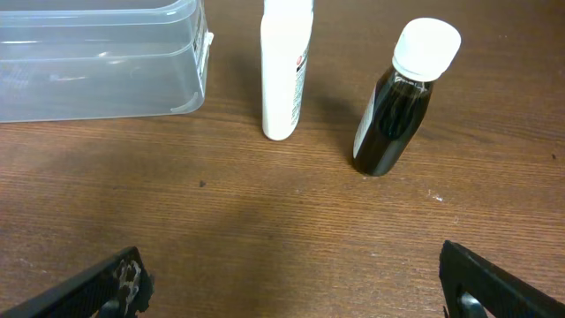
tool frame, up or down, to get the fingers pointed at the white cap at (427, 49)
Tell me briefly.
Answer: The gripper should go up.
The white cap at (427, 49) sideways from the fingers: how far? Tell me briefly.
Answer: Something like 7.7 centimetres to the right.
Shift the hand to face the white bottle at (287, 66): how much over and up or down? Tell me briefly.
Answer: Roughly 0.4 centimetres to the right and 4.8 centimetres up.
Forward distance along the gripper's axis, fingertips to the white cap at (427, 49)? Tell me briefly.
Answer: Around 8.8 centimetres forward.
